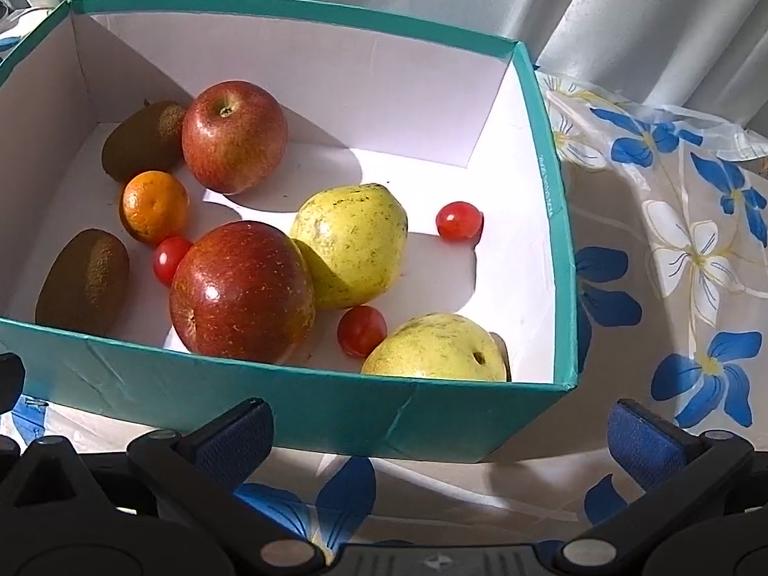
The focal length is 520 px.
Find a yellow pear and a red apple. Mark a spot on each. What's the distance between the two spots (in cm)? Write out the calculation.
Yellow pear: at (349, 235), depth ≈ 23.5 cm
Red apple: at (242, 288), depth ≈ 19.7 cm
Offset in the image plane ≈ 4.5 cm
Depth offset = 23.5 − 19.7 = 3.8 cm
Straight-line distance = √(offset in the image plane² + depth offset²) = √(4.5² + 3.8²) = 5.9 cm
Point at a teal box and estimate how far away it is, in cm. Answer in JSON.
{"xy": [433, 111], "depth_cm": 31.0}
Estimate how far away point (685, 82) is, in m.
0.43
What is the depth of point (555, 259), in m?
0.20
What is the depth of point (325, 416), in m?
0.18
